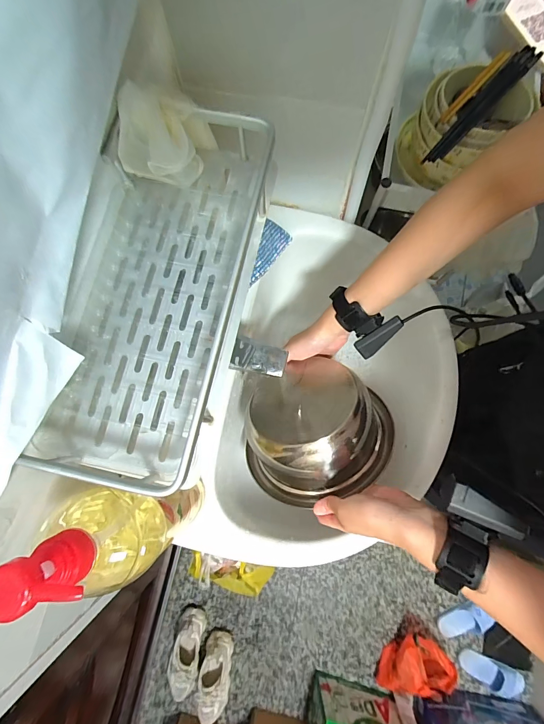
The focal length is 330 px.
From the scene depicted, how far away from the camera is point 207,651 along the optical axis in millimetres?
1226

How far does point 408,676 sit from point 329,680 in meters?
0.286

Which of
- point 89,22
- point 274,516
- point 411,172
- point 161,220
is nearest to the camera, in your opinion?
point 89,22

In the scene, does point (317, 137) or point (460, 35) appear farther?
point (460, 35)

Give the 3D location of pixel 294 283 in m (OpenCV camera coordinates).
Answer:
(0.039, -0.137, 0.582)

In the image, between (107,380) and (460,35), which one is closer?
(107,380)

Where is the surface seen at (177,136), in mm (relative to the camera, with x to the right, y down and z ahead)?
(-83, -198, 291)

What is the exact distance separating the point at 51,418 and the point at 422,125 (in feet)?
1.960

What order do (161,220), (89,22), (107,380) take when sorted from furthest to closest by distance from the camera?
(161,220) > (107,380) > (89,22)

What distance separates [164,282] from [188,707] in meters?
1.637

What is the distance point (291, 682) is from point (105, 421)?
1511mm

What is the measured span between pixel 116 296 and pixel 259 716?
1.599 metres

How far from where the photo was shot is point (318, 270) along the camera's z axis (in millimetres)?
558

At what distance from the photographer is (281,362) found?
40.7 cm

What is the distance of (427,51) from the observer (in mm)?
609

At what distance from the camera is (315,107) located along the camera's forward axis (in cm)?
35.6

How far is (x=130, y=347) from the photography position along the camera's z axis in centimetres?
29.3

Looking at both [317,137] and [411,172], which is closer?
[317,137]

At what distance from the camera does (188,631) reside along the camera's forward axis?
119.7 centimetres

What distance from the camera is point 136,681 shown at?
1.163m

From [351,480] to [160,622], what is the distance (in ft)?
4.105

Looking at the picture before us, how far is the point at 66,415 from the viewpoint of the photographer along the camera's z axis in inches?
11.01

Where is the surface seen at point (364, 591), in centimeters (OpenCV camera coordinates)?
(34.9, 86.6, 124.7)
